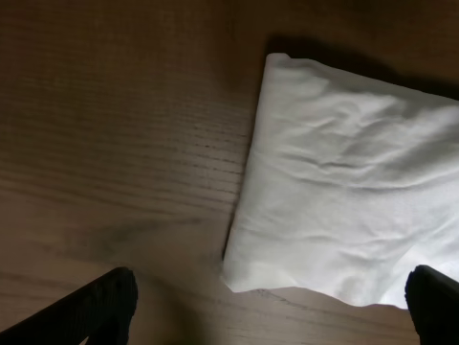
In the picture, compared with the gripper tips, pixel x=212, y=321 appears lower.
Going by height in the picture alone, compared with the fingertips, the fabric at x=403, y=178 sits higher.
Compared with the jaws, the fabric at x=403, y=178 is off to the right.
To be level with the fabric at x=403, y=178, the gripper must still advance 3 inches.
